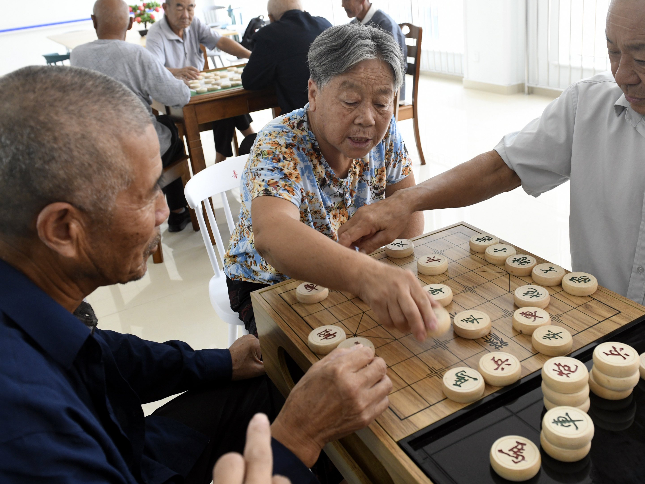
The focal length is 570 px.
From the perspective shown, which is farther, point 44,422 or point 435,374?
point 435,374

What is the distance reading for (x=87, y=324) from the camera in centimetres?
134

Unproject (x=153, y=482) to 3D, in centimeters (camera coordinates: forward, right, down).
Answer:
(117, -33, 47)

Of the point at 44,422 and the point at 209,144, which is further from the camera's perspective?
the point at 209,144

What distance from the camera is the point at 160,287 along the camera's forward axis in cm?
337

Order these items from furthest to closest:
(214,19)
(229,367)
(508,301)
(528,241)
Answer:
1. (214,19)
2. (528,241)
3. (229,367)
4. (508,301)

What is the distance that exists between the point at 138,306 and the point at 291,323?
2.15 metres

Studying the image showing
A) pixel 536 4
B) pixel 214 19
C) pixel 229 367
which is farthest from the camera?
pixel 214 19

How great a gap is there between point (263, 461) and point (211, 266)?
2.97 metres

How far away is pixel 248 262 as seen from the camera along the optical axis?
1.75 metres

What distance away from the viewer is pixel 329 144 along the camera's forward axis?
166 centimetres

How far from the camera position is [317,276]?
4.15 ft

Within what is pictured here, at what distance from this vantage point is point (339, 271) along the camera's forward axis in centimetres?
122

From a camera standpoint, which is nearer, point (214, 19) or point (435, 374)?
point (435, 374)

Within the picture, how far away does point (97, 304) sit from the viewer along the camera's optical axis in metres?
3.27

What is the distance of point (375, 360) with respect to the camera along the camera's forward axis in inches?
39.6

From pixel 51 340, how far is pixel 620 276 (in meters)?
1.36

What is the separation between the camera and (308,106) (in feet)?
5.52

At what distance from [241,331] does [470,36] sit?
5.21 m

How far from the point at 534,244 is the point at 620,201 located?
5.76 feet

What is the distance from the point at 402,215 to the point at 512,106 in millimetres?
4780

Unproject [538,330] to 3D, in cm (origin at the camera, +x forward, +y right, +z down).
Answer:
(106, 41, 17)

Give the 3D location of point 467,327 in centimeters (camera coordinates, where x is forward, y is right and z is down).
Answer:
(110, 28, 16)
